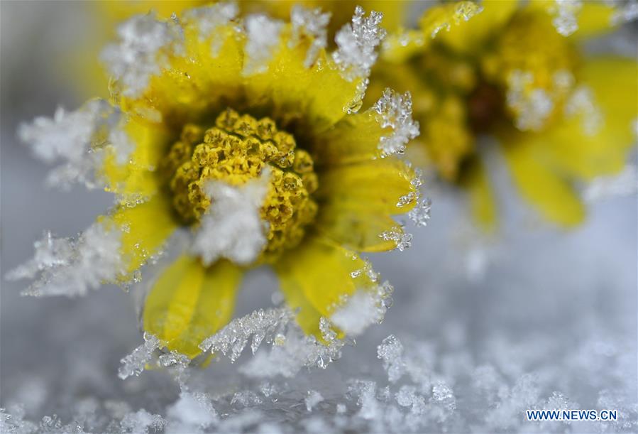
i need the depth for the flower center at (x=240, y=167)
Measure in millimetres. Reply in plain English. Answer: Relative to the camera, the flower center at (x=240, y=167) sits at a depth of 70 mm.
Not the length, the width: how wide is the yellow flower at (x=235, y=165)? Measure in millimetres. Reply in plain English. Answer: The yellow flower at (x=235, y=165) measures 23 mm across.
